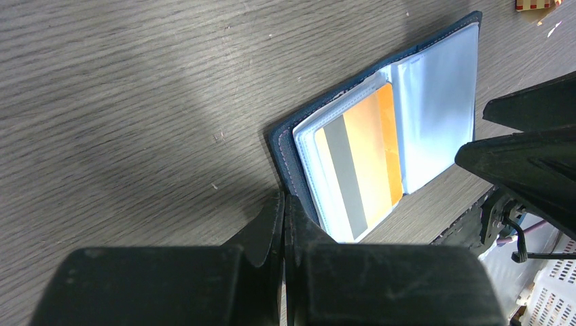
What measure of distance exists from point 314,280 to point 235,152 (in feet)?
0.33

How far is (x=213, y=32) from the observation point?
0.11 meters

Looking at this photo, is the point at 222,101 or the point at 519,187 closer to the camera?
the point at 222,101

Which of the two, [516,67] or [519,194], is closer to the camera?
[519,194]

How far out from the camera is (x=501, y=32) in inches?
8.79

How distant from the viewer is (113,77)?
94mm

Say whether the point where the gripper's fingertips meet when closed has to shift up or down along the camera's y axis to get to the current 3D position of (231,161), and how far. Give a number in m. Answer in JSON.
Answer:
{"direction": "up", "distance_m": 0.019}

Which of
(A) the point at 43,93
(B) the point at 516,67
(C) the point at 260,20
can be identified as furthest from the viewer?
(B) the point at 516,67

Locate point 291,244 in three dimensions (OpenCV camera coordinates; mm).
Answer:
(1, 23, 82)

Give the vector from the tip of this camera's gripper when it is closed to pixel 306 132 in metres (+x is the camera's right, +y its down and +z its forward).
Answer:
(0.012, -0.032, -0.015)

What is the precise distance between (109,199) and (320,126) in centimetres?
9.1

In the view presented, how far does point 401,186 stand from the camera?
0.640ft

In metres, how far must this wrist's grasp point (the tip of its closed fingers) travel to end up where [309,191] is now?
0.01

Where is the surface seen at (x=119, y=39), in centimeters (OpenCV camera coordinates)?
(-5.3, -3.9, 9.1)

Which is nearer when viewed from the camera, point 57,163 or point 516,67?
point 57,163

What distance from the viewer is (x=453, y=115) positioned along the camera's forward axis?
0.645ft

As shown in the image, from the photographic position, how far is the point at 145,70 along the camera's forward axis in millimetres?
98

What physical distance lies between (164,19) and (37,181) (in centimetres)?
6.6

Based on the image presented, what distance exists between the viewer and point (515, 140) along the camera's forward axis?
143 mm

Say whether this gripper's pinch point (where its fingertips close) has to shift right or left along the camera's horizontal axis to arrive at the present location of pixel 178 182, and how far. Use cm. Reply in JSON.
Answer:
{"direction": "left", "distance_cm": 4.1}

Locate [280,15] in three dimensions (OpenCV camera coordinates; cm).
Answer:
(-0.3, -6.0, 11.8)

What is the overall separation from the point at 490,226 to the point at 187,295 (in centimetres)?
41.8

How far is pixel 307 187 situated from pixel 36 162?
10.7 cm

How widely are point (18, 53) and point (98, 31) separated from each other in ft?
0.07

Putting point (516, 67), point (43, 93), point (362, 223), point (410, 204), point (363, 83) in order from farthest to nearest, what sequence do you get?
point (516, 67) → point (410, 204) → point (362, 223) → point (363, 83) → point (43, 93)

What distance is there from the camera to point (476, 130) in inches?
10.15

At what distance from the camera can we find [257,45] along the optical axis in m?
0.12
